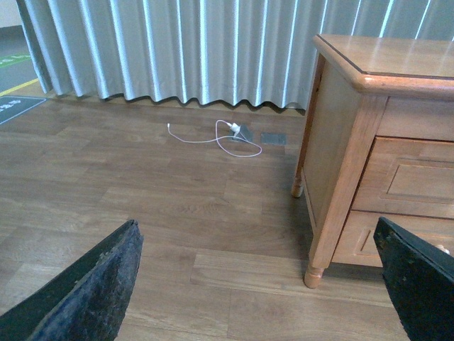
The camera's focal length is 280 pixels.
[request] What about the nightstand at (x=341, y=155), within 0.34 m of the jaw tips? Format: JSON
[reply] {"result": false}
